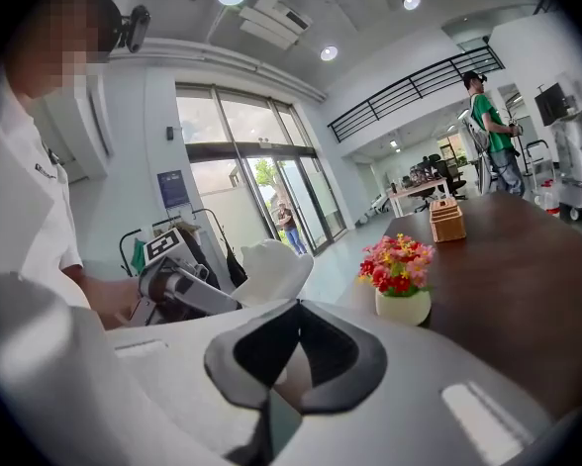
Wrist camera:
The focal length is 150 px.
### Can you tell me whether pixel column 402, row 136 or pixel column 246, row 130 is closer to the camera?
Should be pixel column 246, row 130.

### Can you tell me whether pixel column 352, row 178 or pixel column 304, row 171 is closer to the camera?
Should be pixel column 304, row 171.

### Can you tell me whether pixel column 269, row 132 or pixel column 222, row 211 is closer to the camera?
Should be pixel column 222, row 211.

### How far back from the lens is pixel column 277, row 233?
Estimated at 2.89 m.

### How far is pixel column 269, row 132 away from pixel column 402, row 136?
Estimated: 4.34 m.

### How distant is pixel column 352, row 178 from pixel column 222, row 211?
Approximately 4.18 m.

